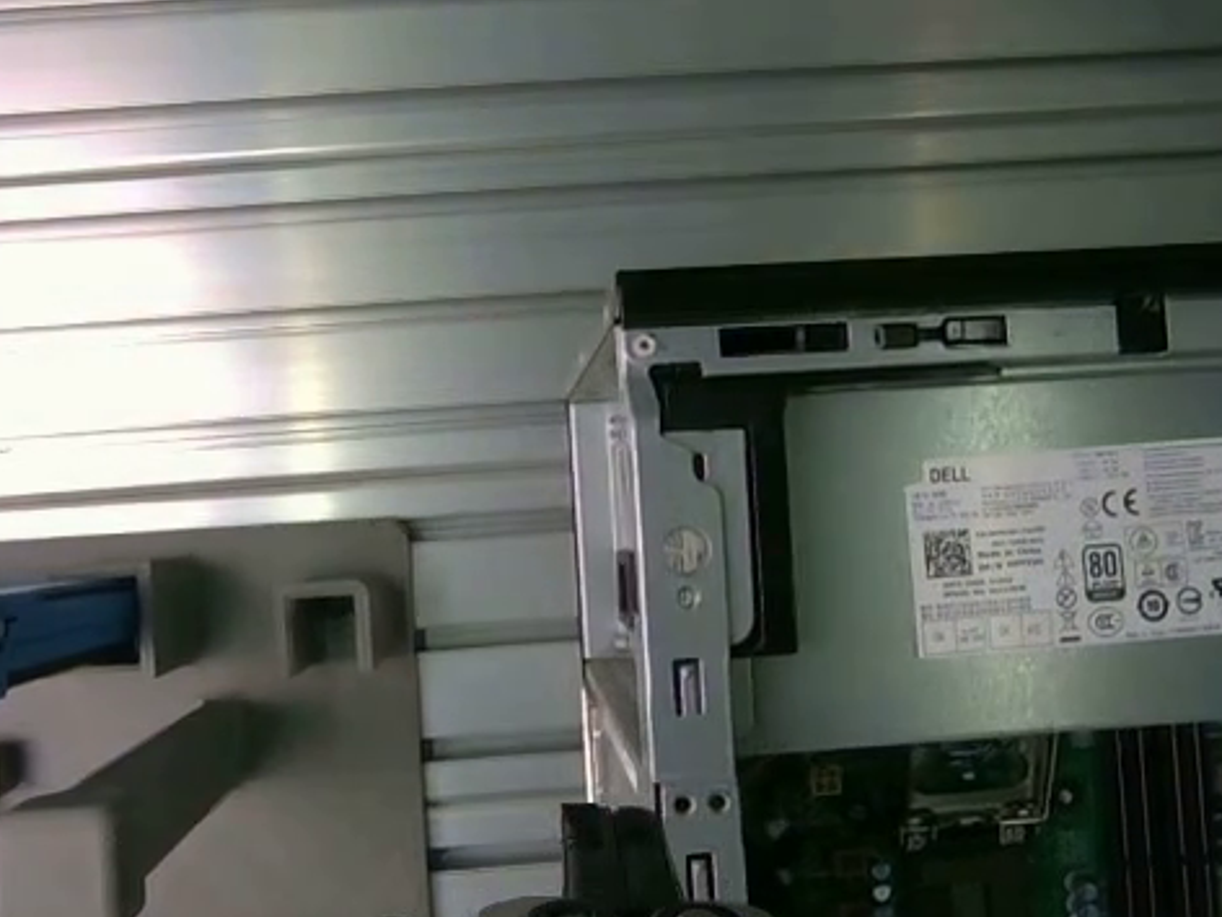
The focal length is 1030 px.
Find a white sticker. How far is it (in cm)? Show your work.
Pixel: (1091, 542)
Opposite edges: (1077, 448), (1092, 645)
Size in the image = √((1092 − 1077)² + (645 − 448)²) = 198 px
True size ≈ 4.2 cm
Distance = focal length × true size ÷ size in the image = 1030 × 4.2 ÷ 198 = 21.8 cm
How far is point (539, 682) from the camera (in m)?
0.372
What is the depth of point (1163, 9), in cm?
39.1
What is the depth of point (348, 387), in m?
0.375
